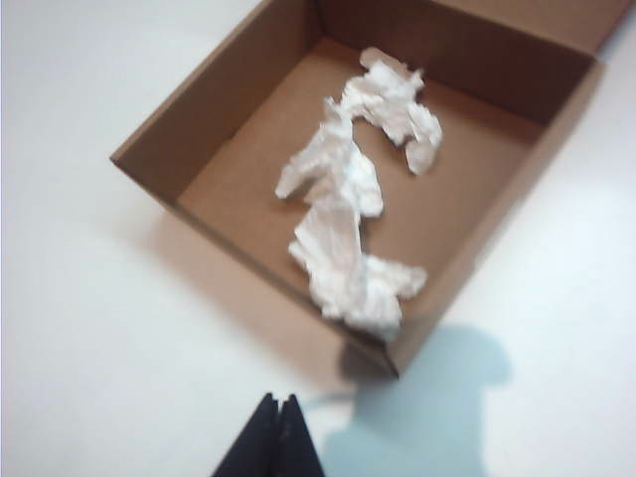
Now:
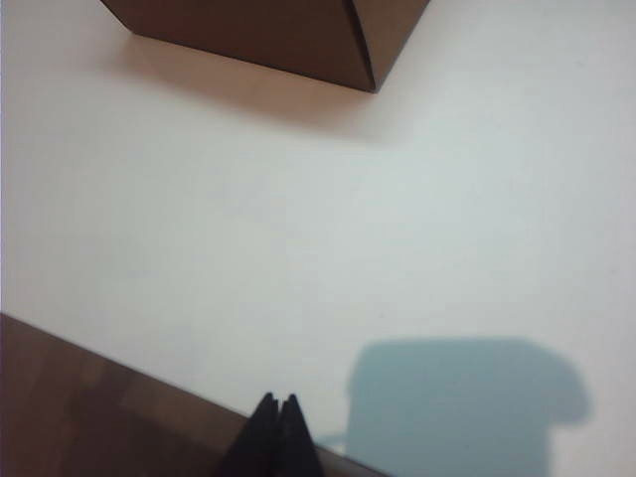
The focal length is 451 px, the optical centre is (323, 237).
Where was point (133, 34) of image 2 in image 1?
[166, 211]
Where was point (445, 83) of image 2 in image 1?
[468, 397]
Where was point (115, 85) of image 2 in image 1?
[143, 268]
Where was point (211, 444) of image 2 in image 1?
out of view
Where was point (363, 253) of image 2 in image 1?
out of view
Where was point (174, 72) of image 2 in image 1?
[204, 274]
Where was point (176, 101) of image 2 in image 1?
[201, 312]
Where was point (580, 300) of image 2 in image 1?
out of view
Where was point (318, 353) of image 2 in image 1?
out of view
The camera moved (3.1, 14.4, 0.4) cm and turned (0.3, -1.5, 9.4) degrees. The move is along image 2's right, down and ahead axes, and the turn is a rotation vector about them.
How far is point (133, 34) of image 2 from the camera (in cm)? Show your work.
In image 1: (166, 211)
Lens distortion: small
With the camera's turn undone = (166, 211) rotated by (-0.3, 1.5, -9.4) degrees = (177, 238)
Parallax in y = 238 - 34 = 204 px
Pixels from centre = 238 - 237 = 1 px
Depth = (focal length * move down - pixels from centre * move ahead) / parallax = (451 * 14.4 - 1 * 0.4) / 204 = (6494.4 - 0.4) / 204 = 6494 / 204 = 31.8 cm
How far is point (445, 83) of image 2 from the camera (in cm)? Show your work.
In image 1: (468, 397)
Lens distortion: small
With the camera's turn undone = (468, 397) rotated by (-0.3, 1.5, -9.4) degrees = (506, 374)
Parallax in y = 374 - 83 = 291 px
Pixels from centre = 374 - 237 = 137 px
Depth = (focal length * move down - pixels from centre * move ahead) / parallax = (451 * 14.4 - 137 * 0.4) / 291 = (6494.4 - 54.8) / 291 = 6439.6 / 291 = 22.1 cm
